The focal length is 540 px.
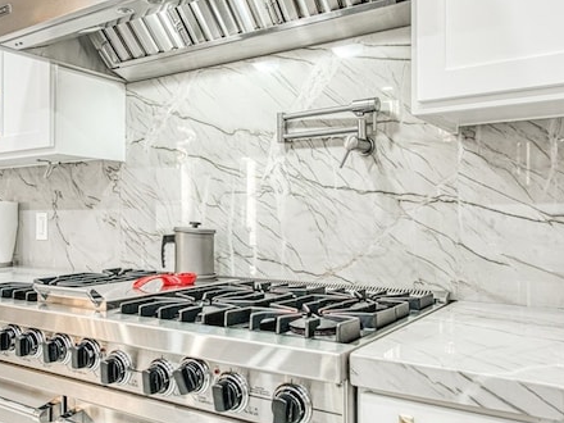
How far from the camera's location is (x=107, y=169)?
7.37 ft

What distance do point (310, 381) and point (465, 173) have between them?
0.84m

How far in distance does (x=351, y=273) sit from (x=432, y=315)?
1.34ft

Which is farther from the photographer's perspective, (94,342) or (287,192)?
(287,192)

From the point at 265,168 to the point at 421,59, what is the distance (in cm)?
71

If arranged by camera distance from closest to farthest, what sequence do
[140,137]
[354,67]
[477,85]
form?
[477,85] < [354,67] < [140,137]

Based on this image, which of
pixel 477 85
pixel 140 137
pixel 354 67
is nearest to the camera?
pixel 477 85

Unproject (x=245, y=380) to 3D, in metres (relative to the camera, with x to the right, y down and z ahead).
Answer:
(-0.07, 0.33, 1.04)

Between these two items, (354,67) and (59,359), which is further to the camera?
(354,67)

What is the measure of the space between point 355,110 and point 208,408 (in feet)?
3.12

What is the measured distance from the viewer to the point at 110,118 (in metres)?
2.16

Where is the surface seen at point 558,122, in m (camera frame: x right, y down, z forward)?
(0.70, -0.23, 1.44)

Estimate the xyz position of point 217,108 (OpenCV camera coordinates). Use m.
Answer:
(-0.24, -0.37, 1.96)

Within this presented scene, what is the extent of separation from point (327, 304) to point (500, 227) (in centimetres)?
55

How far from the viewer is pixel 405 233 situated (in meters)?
1.62

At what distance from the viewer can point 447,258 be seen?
5.16 feet

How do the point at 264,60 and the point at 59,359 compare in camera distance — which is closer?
the point at 59,359

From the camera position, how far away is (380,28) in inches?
65.0

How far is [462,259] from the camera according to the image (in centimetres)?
155

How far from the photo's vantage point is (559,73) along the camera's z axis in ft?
3.76

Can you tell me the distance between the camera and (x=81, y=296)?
53.9 inches

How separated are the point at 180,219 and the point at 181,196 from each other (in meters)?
0.09

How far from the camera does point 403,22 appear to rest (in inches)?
63.6
